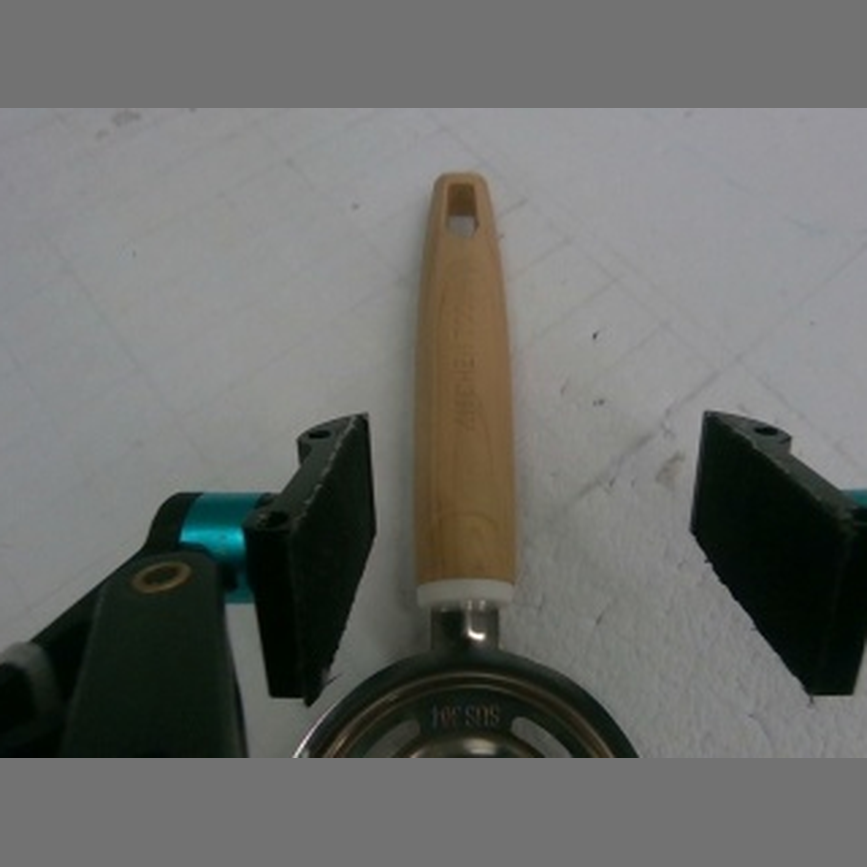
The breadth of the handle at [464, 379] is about 2.2 cm.
